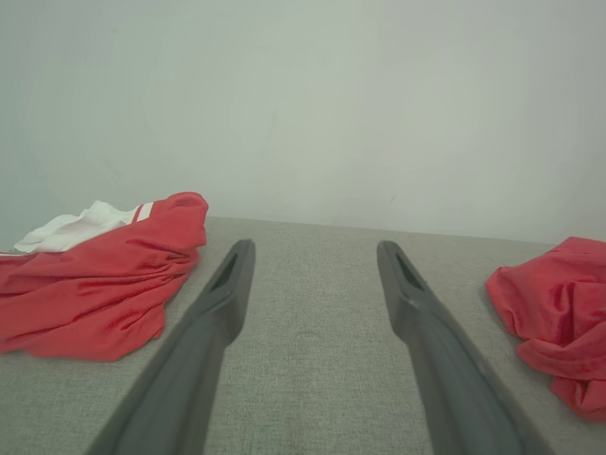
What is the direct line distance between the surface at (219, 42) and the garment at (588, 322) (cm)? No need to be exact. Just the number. 63
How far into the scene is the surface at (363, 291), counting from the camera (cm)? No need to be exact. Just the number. 33
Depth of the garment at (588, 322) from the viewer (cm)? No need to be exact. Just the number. 23
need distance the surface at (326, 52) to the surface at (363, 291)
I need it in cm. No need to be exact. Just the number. 45
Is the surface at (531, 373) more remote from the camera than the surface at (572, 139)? No
